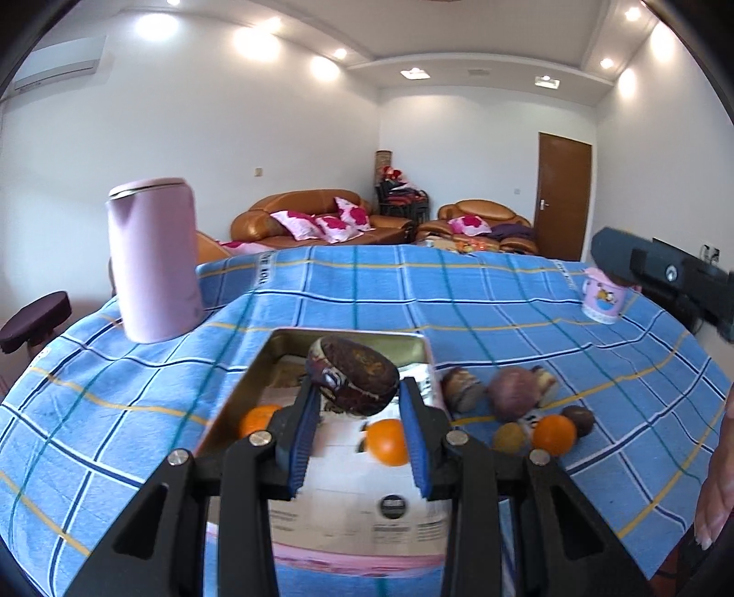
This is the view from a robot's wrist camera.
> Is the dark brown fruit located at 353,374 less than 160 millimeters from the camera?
Yes.
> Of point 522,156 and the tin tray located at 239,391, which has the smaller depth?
The tin tray located at 239,391.
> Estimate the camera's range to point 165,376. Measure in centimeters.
24.5 centimeters.
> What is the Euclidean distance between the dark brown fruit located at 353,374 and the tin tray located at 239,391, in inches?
5.1 inches.
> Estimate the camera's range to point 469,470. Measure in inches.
2.5 inches.
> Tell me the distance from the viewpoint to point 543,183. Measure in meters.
3.152 meters.
